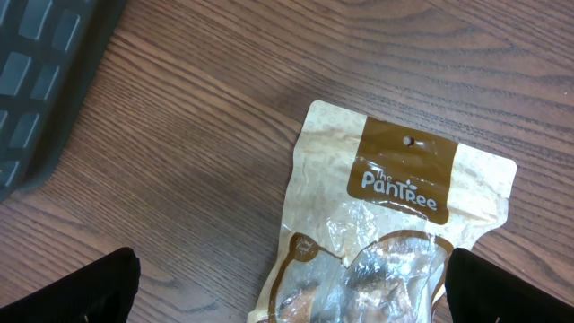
Query: The Pantree snack pouch at (397,196) — how far ahead of the fingertips along the approach axis (cm)?
Result: 9.7
Query: which way to nudge the arm for the Pantree snack pouch at (397,196), left or right
Result: right
